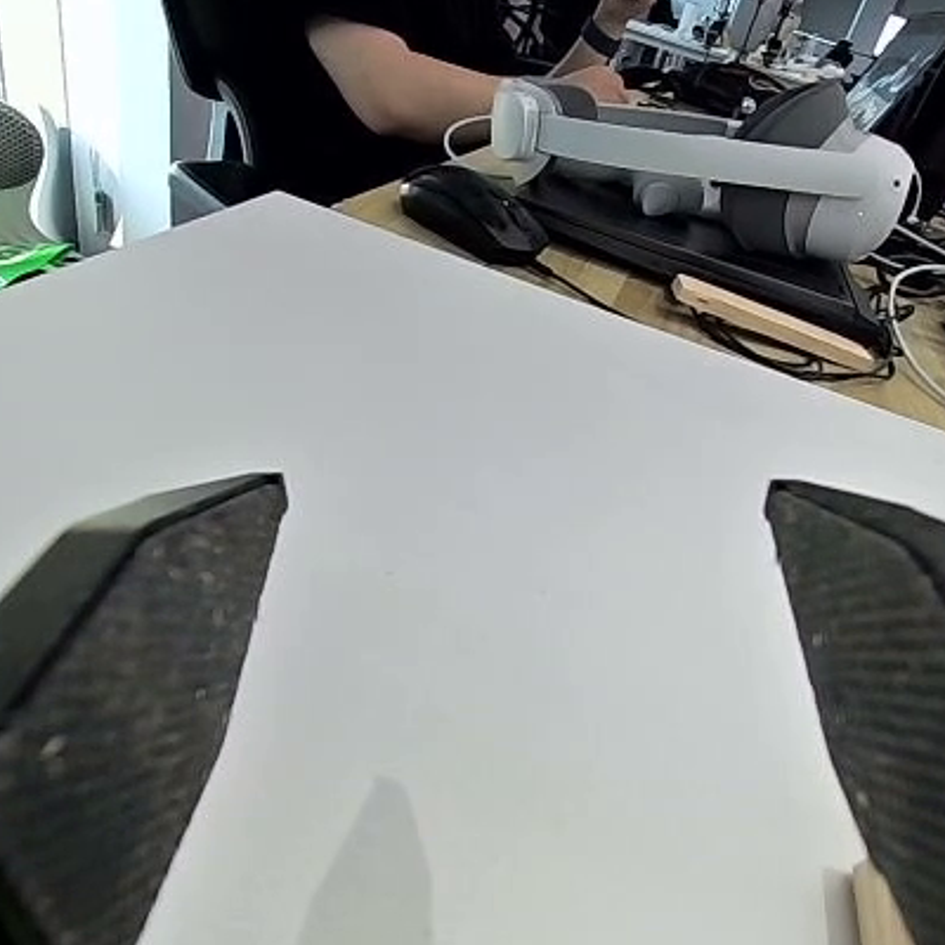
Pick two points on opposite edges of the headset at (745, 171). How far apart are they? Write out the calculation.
Actual size ≈ 26.7 cm
Opposite edges: (520, 170), (915, 173)
Size in pixels = √((915 − 520)² + (173 − 170)²) = 395 px
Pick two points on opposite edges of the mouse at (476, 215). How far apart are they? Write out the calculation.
Actual size ≈ 10.3 cm
Opposite edges: (411, 175), (540, 254)
Size in pixels = √((540 − 411)² + (254 − 175)²) = 151 px
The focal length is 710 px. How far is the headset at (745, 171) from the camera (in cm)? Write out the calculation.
Depth = focal length × actual size / size in pixels = 710 × 26.7 / 395 = 48.0 cm
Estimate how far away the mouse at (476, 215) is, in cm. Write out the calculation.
Depth = focal length × actual size / size in pixels = 710 × 10.3 / 151 = 48.4 cm
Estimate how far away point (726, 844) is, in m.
0.16
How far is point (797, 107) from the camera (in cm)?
47.3
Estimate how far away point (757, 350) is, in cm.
43.9
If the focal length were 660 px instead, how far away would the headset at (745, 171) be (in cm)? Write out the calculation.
Depth = focal length × actual size / size in pixels = 660 × 26.7 / 395 = 44.6 cm
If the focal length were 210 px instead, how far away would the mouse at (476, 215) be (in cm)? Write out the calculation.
Depth = focal length × actual size / size in pixels = 210 × 10.3 / 151 = 14.3 cm
